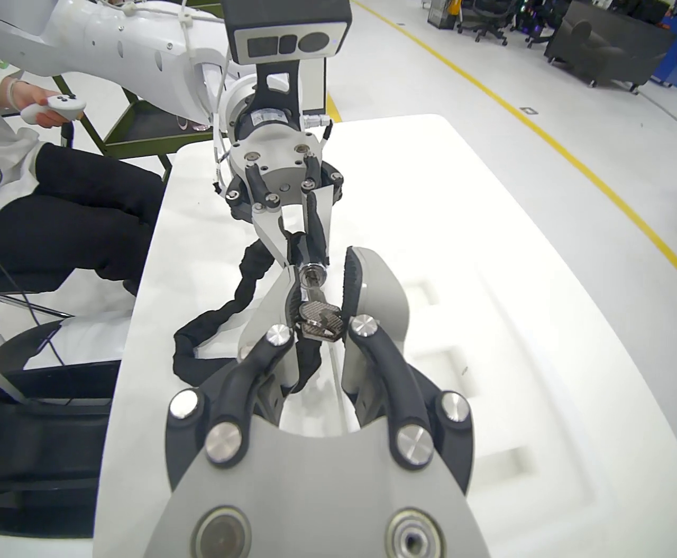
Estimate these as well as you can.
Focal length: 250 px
<question>how far is the surface at (547, 490) from the surface at (475, 167) in real life
Answer in metres. No need to be exact.</question>
<answer>0.48</answer>
<question>Roughly how far is the surface at (167, 392) from the surface at (432, 98) in the actual scene, in metres? No need to be exact.</question>
<answer>2.54</answer>
<question>Which is further off, the surface at (475, 167) or the surface at (338, 394)?</question>
<answer>surface at (475, 167)</answer>
<question>How far is the surface at (547, 490) from where the picture was taken, in metres? No need to be exact.</question>
<answer>0.19</answer>
<question>Which of the surface at (564, 125) and the surface at (167, 392) is the camera farther from?</question>
<answer>surface at (564, 125)</answer>
<question>which is nearer, the surface at (432, 98) or the surface at (436, 18)</question>
<answer>surface at (432, 98)</answer>
